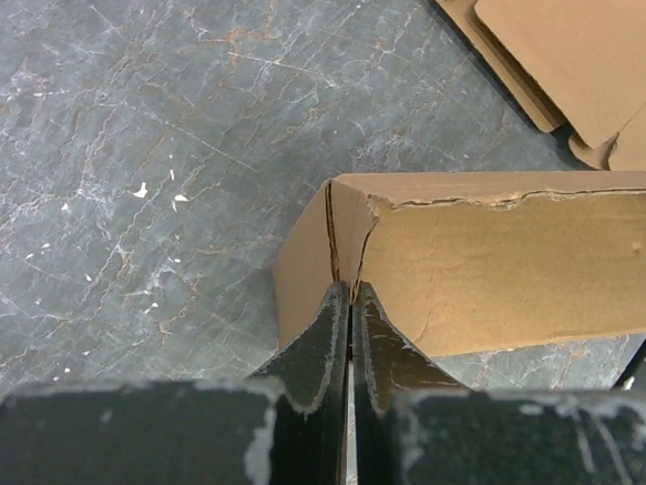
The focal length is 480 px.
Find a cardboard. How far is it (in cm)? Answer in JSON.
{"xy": [511, 260], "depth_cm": 17.8}
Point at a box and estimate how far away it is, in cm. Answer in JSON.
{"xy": [632, 43], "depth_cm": 46.2}
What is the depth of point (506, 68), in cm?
40.9
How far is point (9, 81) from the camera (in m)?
0.309
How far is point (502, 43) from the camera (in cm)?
41.5
